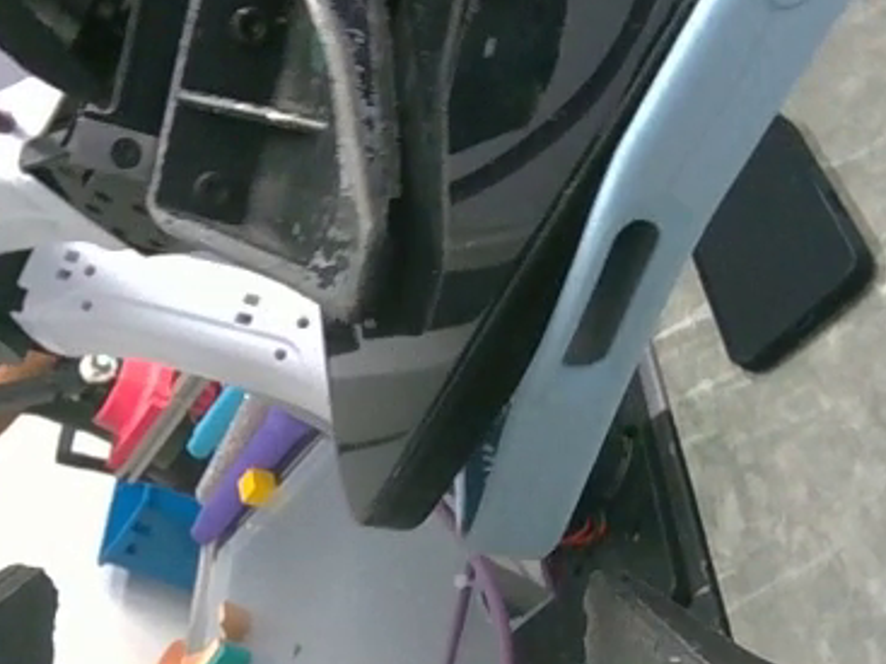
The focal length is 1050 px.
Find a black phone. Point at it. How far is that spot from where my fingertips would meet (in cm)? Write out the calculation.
Where the fingertips would meet: pixel (314, 590), depth ≈ 14.9 cm
Black phone: pixel (785, 259), depth ≈ 49.4 cm
Ahead = object depth − fingertip depth = 49.4 − 14.9 = 34.5 cm
Right of the fingertips ≈ 21.0 cm
Down from the fingertips ≈ -11.3 cm
Total distance = √(ahead² + right² + down²) = √(34.5² + 21.0² + (-11.3)²) = 41.9 cm
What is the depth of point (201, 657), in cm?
88.8
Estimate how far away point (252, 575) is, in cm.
94.7
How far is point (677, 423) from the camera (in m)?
0.527
